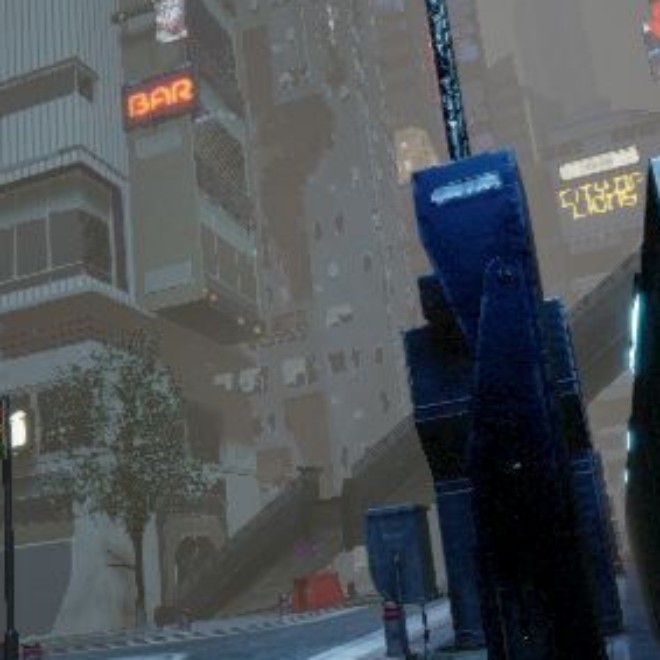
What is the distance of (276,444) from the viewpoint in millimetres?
46625

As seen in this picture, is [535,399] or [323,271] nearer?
[535,399]

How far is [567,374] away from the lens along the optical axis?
24.1ft

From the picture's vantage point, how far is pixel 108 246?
104 feet

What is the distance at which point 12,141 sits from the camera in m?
31.8

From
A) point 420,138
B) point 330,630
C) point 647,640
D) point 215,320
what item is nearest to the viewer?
point 647,640

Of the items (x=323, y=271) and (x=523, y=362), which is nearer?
(x=523, y=362)

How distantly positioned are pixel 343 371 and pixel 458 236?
42.4m

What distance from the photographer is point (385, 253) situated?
49.7m

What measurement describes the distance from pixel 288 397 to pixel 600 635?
4406 centimetres

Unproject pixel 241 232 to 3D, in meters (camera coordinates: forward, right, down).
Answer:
(36.09, -3.91, -4.39)

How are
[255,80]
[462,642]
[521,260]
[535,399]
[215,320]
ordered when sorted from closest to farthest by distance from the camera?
1. [535,399]
2. [521,260]
3. [462,642]
4. [215,320]
5. [255,80]

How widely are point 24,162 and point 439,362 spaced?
1079 inches

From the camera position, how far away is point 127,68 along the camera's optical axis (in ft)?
114

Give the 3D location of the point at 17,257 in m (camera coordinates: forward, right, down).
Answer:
(31.00, -11.97, -2.63)

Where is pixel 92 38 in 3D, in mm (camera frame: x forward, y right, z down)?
(33070, -9457, -11692)

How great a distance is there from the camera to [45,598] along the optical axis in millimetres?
26089

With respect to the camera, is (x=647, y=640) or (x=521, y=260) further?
(x=647, y=640)

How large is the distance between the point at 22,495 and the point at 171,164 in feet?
47.1

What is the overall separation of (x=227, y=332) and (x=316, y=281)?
589 inches

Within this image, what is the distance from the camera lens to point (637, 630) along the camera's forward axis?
23.5 feet

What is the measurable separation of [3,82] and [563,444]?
3416 cm

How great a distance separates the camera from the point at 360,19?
59755 millimetres
